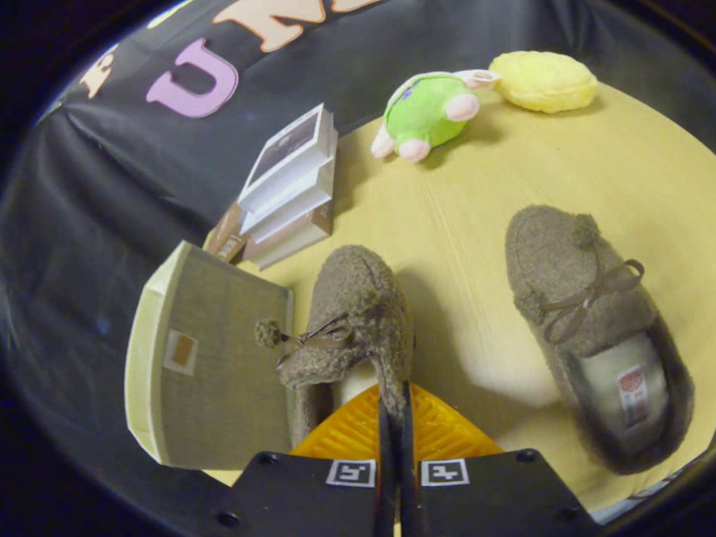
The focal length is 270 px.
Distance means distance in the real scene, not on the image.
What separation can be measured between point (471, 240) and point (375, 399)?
0.208 meters

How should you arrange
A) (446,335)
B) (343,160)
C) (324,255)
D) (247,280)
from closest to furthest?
(446,335) < (247,280) < (324,255) < (343,160)

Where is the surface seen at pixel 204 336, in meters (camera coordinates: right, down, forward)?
(-0.154, 0.073, 0.233)

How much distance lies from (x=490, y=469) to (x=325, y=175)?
399mm

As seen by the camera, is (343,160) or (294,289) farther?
(343,160)

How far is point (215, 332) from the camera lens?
24.6 centimetres

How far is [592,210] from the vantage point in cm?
19.3

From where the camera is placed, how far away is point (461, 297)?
9.55 inches

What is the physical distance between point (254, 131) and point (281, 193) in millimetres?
523

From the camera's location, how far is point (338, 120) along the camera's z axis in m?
0.691

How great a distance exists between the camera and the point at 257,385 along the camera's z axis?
0.857ft

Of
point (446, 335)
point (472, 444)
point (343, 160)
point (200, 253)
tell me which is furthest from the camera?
point (343, 160)

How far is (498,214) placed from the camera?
0.842 feet

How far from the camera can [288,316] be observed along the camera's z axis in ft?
1.155

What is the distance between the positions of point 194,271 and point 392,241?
229mm

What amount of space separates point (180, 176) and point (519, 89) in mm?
1056

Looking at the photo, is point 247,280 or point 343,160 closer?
point 247,280

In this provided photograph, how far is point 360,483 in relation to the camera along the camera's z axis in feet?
0.179

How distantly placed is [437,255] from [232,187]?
887 mm

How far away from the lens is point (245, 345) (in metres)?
0.274

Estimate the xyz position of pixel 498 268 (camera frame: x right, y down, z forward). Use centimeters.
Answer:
(13.0, -0.1, 23.3)

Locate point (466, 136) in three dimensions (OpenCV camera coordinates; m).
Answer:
(0.150, -0.227, 0.339)
